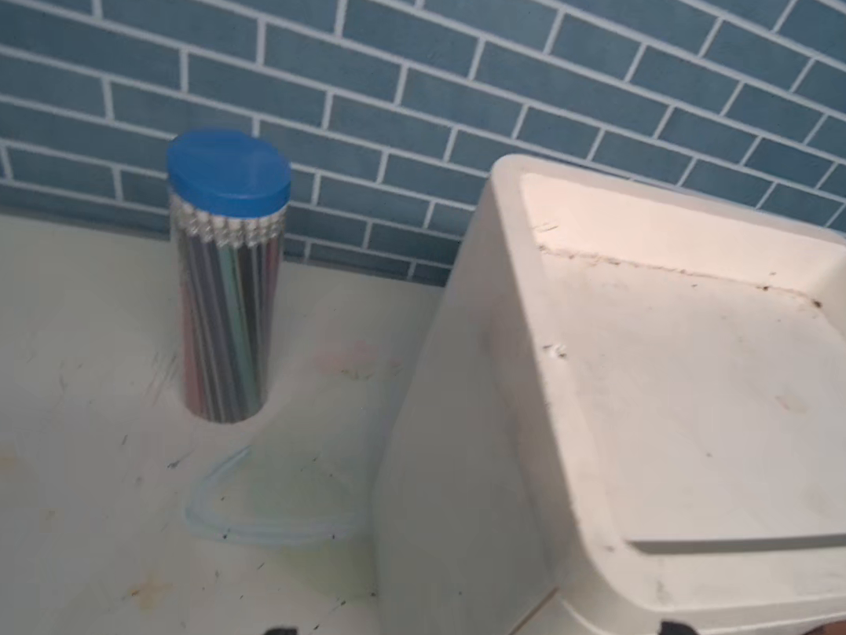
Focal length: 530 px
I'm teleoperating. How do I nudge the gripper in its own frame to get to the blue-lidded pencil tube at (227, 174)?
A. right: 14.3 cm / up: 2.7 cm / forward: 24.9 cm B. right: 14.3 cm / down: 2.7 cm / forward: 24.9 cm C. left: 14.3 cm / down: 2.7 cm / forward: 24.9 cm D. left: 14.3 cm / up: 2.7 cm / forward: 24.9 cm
D. left: 14.3 cm / up: 2.7 cm / forward: 24.9 cm
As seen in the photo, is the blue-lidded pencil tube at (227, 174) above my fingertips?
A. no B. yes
B. yes
